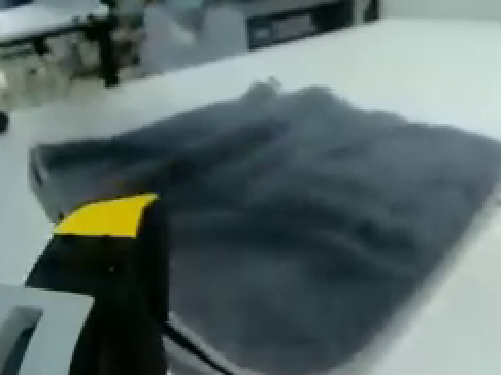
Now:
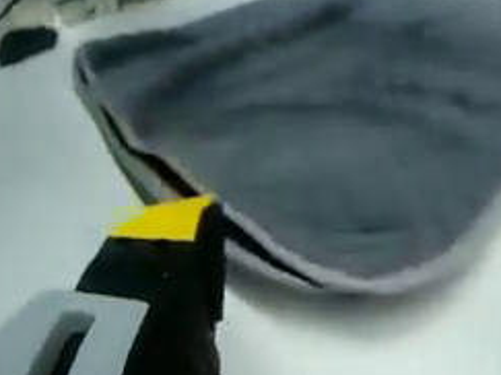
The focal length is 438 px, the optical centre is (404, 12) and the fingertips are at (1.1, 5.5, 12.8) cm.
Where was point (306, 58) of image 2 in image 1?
[238, 181]
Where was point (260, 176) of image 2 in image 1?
[195, 288]
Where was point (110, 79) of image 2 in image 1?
[62, 181]
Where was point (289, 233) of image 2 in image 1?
[218, 340]
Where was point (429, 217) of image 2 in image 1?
[335, 337]
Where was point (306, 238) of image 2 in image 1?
[232, 346]
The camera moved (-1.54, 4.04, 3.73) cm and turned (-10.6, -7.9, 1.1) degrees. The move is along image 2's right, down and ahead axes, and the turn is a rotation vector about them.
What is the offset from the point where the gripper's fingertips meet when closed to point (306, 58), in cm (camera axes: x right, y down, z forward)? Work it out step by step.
Match in image 1: (238, 181)
Lens distortion: too large to triangulate
Estimated depth ~ 30.3 cm
Right of the camera ~ -7.0 cm
Down from the camera ~ 3.3 cm
Offset = (right, down, depth) - fingertips = (-7.0, 3.3, 30.3) - (1.1, 5.5, 12.8) = (-8.1, -2.2, 17.5) cm
Is that point where the fingertips would close? no
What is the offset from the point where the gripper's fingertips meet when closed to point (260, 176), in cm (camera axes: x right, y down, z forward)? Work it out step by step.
Match in image 1: (195, 288)
Lens distortion: too large to triangulate
Estimated depth ~ 17.5 cm
Right of the camera ~ -6.3 cm
Down from the camera ~ 7.2 cm
Offset = (right, down, depth) - fingertips = (-6.3, 7.2, 17.5) - (1.1, 5.5, 12.8) = (-7.4, 1.7, 4.7) cm
Is that point where the fingertips would close? no
